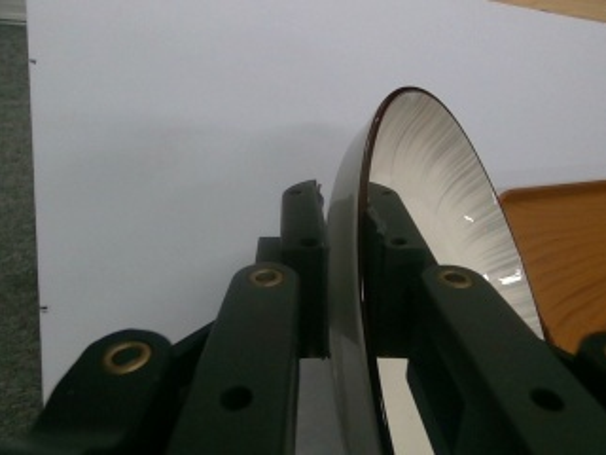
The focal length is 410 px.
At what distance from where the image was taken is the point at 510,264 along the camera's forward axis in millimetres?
199

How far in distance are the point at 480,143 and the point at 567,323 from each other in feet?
0.431

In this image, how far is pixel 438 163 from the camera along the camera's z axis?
0.196 m

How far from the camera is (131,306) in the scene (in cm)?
16.3

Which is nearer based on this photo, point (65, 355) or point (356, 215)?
point (356, 215)

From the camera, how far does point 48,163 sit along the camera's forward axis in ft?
0.586

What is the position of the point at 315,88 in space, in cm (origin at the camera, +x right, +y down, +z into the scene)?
(0.8, -8.8, 25.9)

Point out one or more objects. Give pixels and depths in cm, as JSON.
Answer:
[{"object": "plate", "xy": [436, 190], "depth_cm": 20.0}]

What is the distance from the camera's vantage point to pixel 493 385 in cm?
5.2

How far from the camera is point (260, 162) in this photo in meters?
0.218

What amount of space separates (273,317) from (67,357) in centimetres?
11.9

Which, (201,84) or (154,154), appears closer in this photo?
(154,154)

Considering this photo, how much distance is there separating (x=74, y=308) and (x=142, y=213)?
0.048 metres

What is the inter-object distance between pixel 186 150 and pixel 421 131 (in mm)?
113

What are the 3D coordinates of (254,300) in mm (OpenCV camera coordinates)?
(-8, 13, 71)

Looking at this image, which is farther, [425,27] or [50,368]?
[425,27]

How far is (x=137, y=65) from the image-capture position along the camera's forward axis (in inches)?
8.66

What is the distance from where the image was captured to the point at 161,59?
0.746 feet
